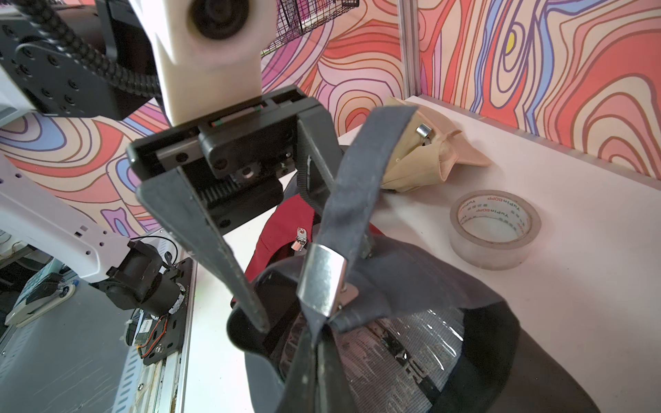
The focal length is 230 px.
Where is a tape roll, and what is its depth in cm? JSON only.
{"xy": [496, 222], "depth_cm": 35.5}
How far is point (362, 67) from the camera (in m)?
0.646
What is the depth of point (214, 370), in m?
0.353
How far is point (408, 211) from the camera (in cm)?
42.4
